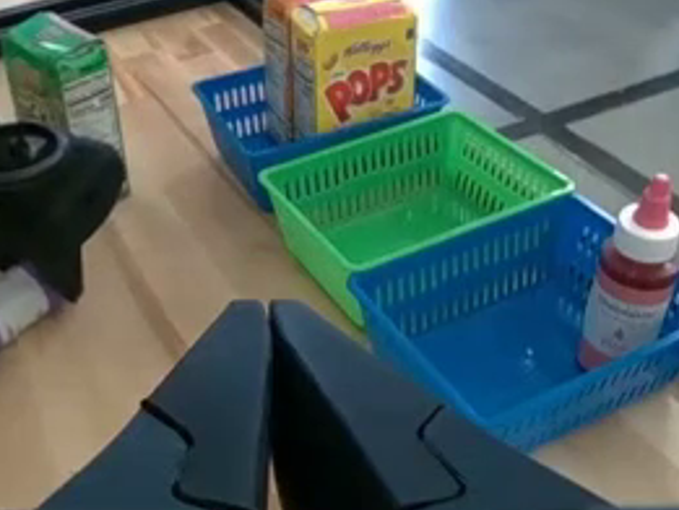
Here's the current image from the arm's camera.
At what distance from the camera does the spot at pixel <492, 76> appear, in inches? about 96.3 in
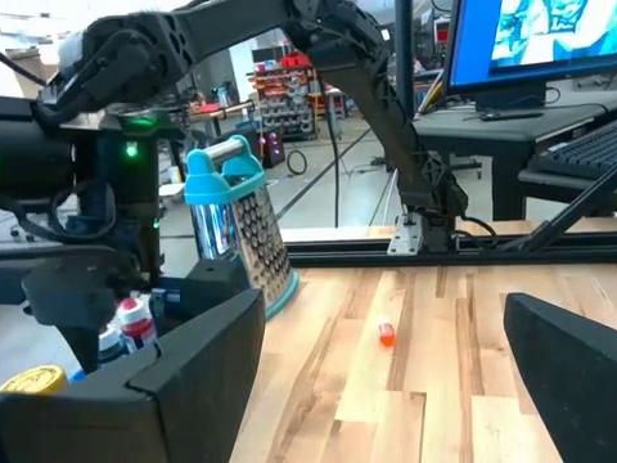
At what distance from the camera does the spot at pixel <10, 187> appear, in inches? about 11.0 in
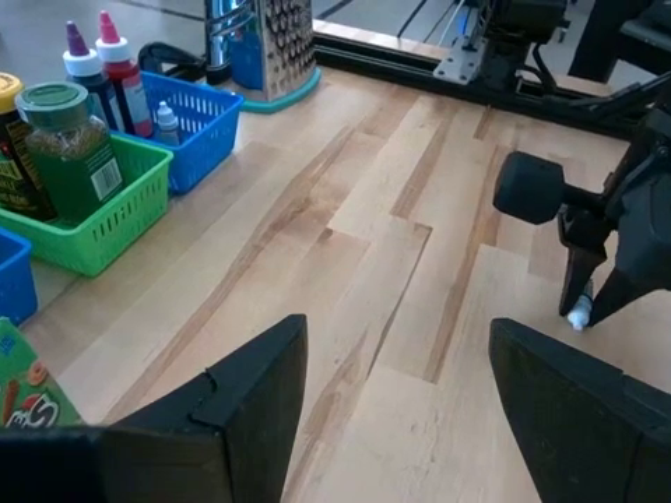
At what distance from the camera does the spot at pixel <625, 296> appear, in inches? about 11.8 in
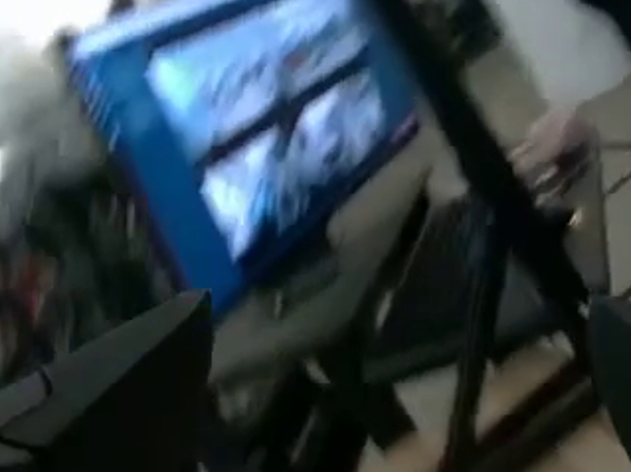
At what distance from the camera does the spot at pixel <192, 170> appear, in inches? about 33.8 in
